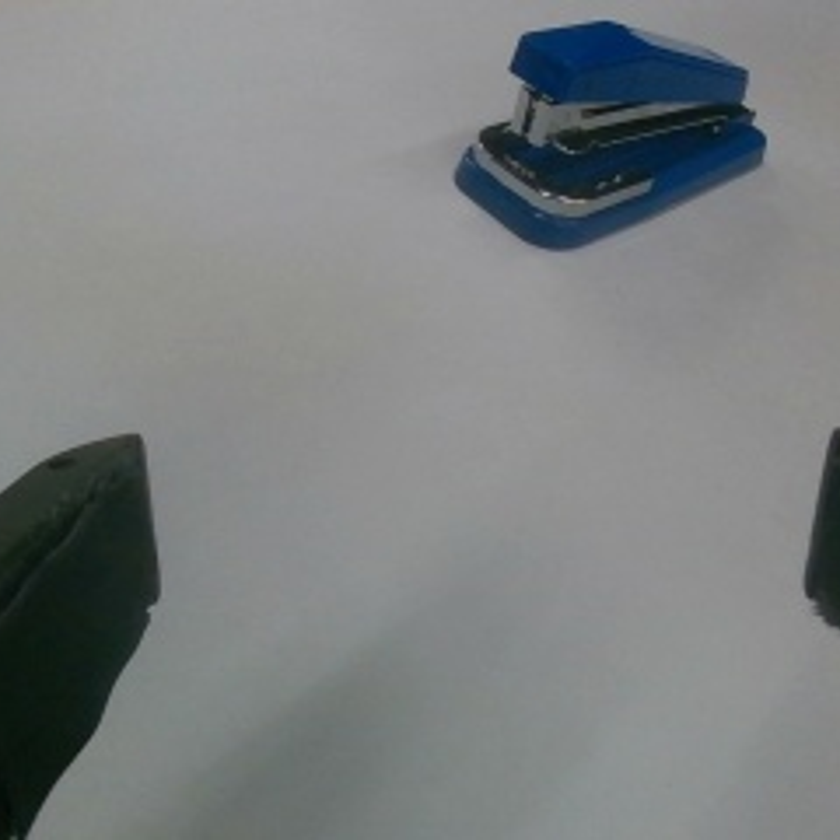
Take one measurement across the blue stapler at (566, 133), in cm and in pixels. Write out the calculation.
Real size ≈ 11.0 cm
Endpoints: (457, 181), (730, 64)
Size in pixels = √((730 - 457)² + (181 - 64)²) = 297 px
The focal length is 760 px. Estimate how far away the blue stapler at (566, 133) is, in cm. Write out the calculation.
Depth = focal length · real size / size in pixels = 760 · 11.0 / 297 = 28.1 cm
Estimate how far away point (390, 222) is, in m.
0.26
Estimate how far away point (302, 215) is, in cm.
25.4
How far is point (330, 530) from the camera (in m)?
0.17
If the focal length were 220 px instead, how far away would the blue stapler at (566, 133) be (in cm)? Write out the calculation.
Depth = focal length · real size / size in pixels = 220 · 11.0 / 297 = 8.1 cm
